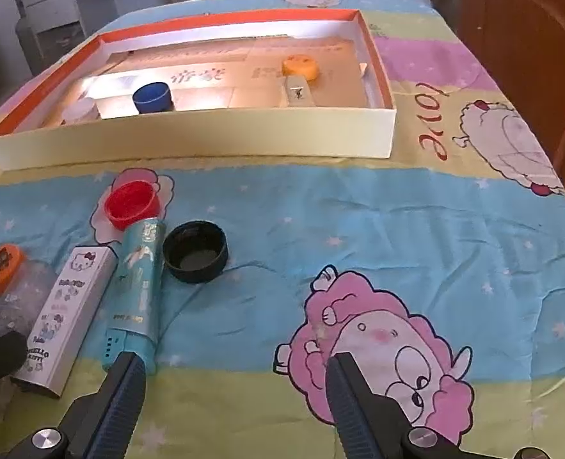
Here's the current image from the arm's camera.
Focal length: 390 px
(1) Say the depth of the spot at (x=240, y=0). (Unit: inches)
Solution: ~22.0 inches
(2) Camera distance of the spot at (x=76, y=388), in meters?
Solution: ~0.138 meters
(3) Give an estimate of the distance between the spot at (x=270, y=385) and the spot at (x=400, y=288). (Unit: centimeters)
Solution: ~7.1 centimeters
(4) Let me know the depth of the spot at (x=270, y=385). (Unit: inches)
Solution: ~5.5 inches
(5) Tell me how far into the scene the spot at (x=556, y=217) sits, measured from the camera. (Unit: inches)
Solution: ~7.7 inches
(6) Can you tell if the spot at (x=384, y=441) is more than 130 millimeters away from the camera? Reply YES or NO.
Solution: NO
